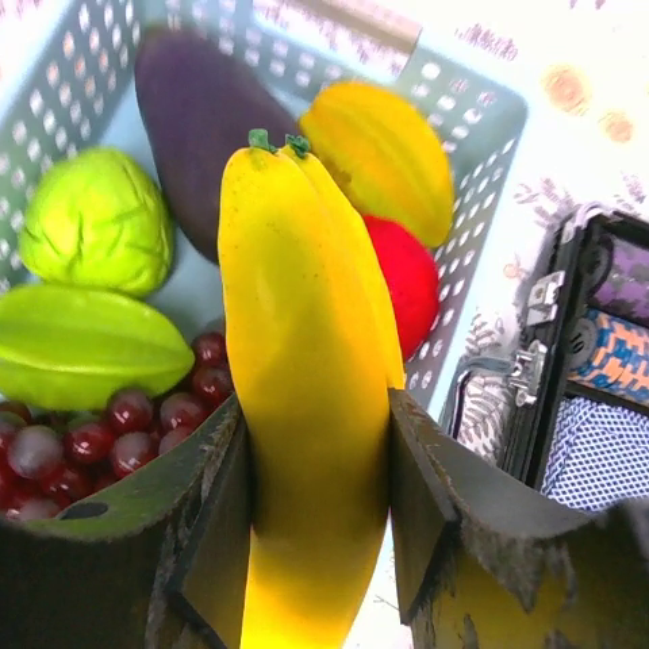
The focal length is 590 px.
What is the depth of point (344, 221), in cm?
12.0
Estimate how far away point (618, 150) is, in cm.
36.8
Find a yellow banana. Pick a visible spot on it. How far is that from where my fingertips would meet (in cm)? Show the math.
Where the fingertips would meet: at (321, 403), depth ≈ 14.9 cm
Yellow banana: at (308, 372), depth ≈ 11.0 cm
Forward = object depth - fingertip depth = 11.0 - 14.9 = -3.9 cm
Right of the fingertips ≈ -0.2 cm
Down from the fingertips ≈ -1.1 cm
Straight-line distance = √(forward² + right² + down²) = √((-3.9)² + (-0.2)² + (-1.1)²) = 4.1 cm
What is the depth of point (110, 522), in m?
0.066
